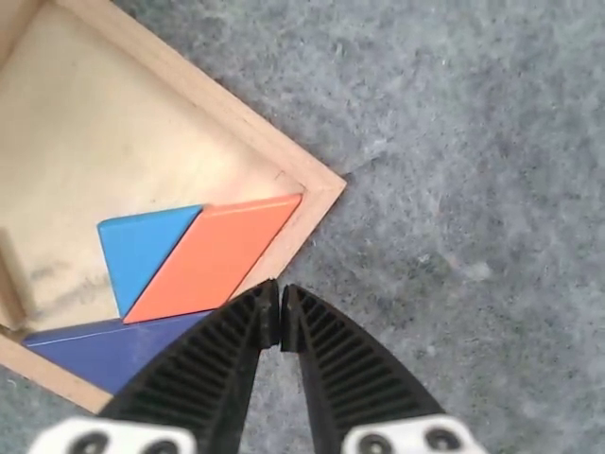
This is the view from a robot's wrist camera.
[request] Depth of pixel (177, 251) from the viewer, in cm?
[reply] 14.6 cm
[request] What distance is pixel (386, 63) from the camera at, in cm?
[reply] 15.3 cm
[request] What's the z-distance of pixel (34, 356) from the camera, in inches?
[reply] 5.8 in
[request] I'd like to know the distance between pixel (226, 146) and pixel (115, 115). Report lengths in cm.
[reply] 3.7 cm
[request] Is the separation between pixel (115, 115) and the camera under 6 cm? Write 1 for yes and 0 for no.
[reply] 0
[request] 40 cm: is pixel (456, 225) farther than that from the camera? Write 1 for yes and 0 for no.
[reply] 0
